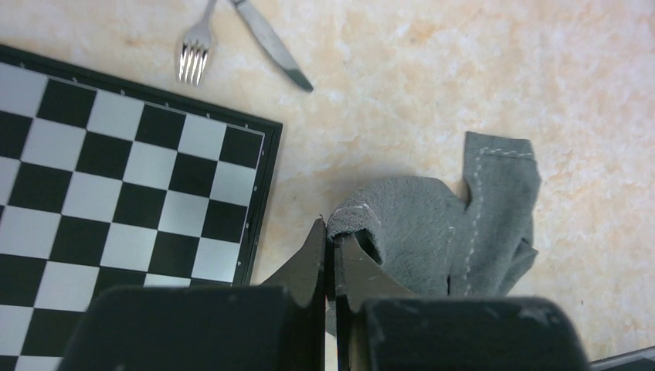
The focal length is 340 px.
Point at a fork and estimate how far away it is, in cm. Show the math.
Position in the image: (196, 42)
Endpoints: (184, 38), (210, 44)
Size in pixels = sqrt((210 - 184)^2 + (44 - 38)^2) = 27 px
Actual size: about 2.4 cm
Depth = focal length * actual size / size in pixels = 340 * 2.4 / 27 = 30.2 cm
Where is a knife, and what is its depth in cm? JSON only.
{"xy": [269, 40], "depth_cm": 34.7}
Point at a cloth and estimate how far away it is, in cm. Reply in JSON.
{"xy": [453, 246], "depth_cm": 39.0}
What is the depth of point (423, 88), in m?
0.413
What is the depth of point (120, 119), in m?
0.281
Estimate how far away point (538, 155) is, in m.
0.471
